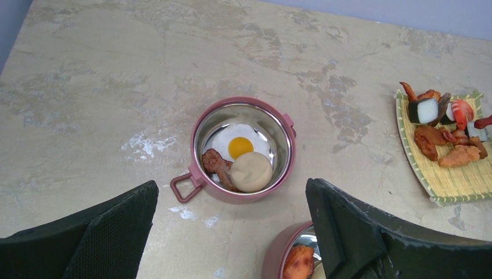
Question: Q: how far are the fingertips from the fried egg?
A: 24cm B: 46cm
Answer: A

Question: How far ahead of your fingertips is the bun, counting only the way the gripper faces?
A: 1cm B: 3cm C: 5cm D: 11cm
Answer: D

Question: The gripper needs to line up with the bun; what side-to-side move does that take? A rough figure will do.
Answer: Right by 1cm

